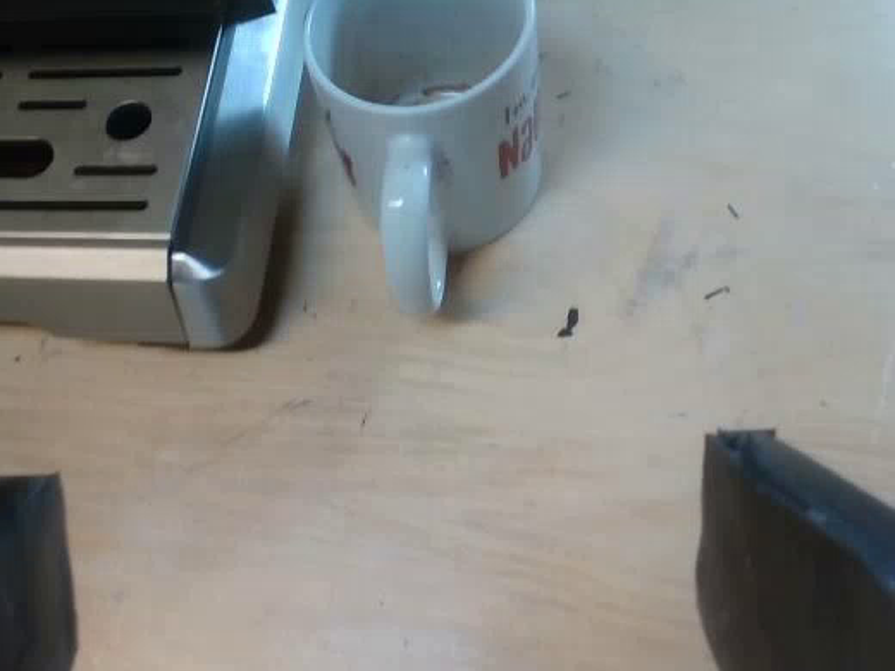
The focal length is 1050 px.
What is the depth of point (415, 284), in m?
0.362
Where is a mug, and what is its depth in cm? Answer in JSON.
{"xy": [422, 38], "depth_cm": 41.9}
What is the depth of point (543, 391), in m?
0.392
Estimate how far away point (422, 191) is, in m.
0.347
